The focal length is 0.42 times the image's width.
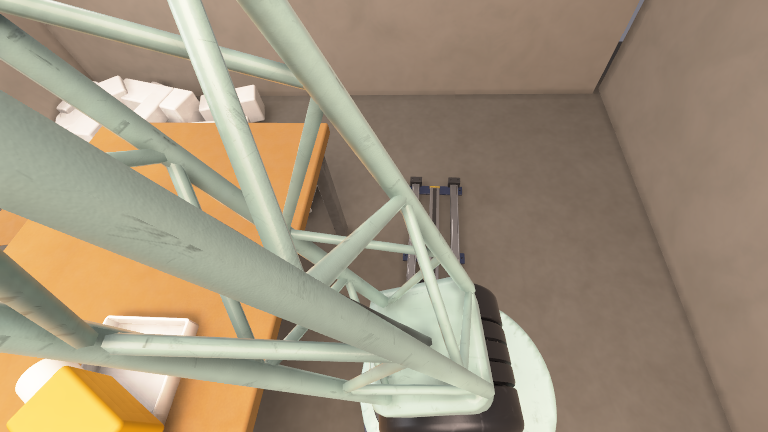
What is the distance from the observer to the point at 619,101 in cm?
214.6

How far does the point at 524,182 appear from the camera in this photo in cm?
202.5

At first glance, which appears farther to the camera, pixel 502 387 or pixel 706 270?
pixel 706 270

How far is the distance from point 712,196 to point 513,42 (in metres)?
1.38

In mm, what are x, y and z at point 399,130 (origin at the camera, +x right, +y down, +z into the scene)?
(108, -597, 2356)

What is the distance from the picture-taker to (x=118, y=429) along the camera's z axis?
633 mm

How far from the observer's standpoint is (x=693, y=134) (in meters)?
1.54

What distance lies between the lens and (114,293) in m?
1.00

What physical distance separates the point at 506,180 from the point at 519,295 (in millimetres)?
724

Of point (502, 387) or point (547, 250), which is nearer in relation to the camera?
point (502, 387)

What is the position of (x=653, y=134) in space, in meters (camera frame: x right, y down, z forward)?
(1.448, -0.438, 1.812)

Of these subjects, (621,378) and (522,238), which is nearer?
(621,378)

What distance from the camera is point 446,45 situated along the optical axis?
221.2 centimetres

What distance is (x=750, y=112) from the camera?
127.1 centimetres

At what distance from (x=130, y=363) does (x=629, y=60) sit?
8.843ft

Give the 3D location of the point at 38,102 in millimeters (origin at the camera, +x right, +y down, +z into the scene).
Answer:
(-2405, -790, 2348)

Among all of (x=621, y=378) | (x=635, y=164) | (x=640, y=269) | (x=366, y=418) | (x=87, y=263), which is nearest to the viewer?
(x=366, y=418)

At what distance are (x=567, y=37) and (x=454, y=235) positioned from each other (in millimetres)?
1460

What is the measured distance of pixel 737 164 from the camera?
1.32 meters

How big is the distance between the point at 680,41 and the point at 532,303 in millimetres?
1464

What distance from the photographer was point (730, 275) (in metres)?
1.33

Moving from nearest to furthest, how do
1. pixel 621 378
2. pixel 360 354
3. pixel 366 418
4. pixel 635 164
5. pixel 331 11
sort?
pixel 360 354 < pixel 366 418 < pixel 621 378 < pixel 635 164 < pixel 331 11

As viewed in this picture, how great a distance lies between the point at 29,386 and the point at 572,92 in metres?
2.98
